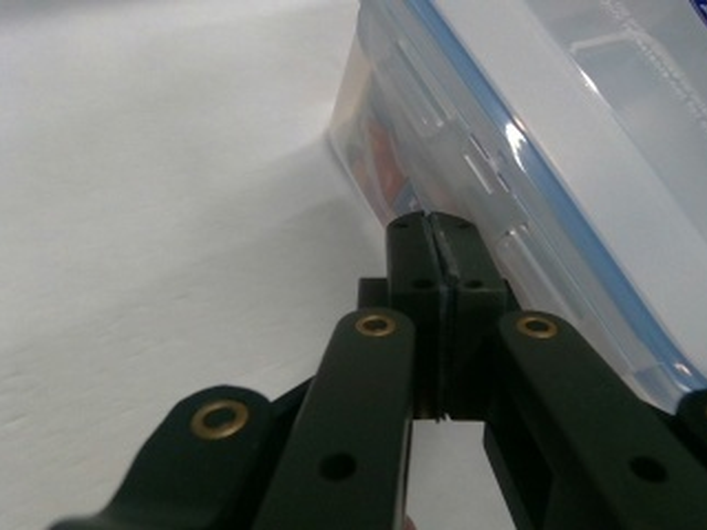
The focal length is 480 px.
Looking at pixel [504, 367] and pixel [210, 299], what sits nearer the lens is pixel [504, 367].
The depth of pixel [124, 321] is 121 mm.
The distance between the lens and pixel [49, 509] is 105 mm.
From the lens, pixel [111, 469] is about 109 mm away.
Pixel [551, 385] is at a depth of 62 mm.
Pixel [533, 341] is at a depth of 72 mm.
